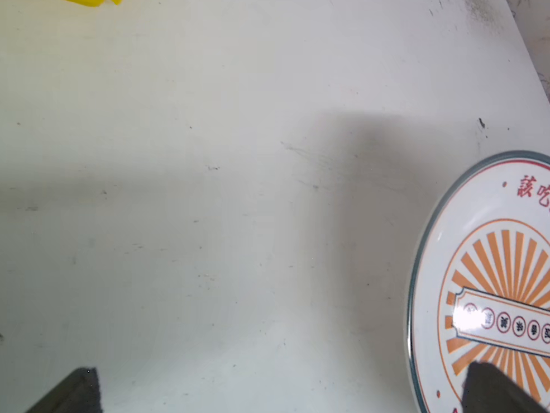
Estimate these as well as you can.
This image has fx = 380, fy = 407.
Input: What's the depth to the point at (537, 176)?
A) 0.225 meters
B) 0.102 meters
C) 0.151 meters
Output: A
Input: Find the distance between the point at (206, 77) and the camera.
A) 0.136 meters
B) 0.229 meters
Output: B
Input: ok so the point at (544, 80) and the point at (211, 200), which one is further away from the camera in this shot
A) the point at (544, 80)
B) the point at (211, 200)
Output: A
Input: How far does the point at (60, 131) lie from the point of view of this shot?
A) 0.118 meters
B) 0.078 meters
C) 0.052 meters
D) 0.178 meters
Output: D
Input: The point at (157, 189) and the point at (429, 91): which of them is farther from the lens?
A) the point at (429, 91)
B) the point at (157, 189)
Output: A
